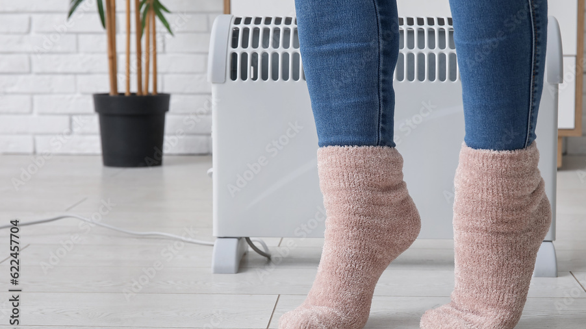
Operator: How much length does the white electric heater have?
A: 0.56m B: 0.96m
Robot: A
Operator: The black plant pot vs the heater vent grille, which is nearer the lens?
A: the heater vent grille B: the black plant pot
Robot: A
Operator: Tell which is farther away: the white electric heater or the bamboo stem at pixel (154, 45).
A: the white electric heater B: the bamboo stem
Robot: B
Operator: What does the heater vent grille measure lengthwise?
A: 0.17m B: 0.08m C: 0.37m
Robot: C
Operator: Can you measure the pink fuzzy sock at pixel (492, 244) to the bamboo stem at pixel (154, 45)?
A: 3.40m B: 1.58m
Robot: B
Operator: From this photo, how wide is the black plant pot?
A: 0.19m B: 0.76m C: 0.38m
Robot: A
Operator: Please give distance of the heater vent grille at pixel (286, 61) from the black plant pot at pixel (132, 128).
A: 0.60m B: 1.96m C: 3.54m D: 1.09m
Robot: D
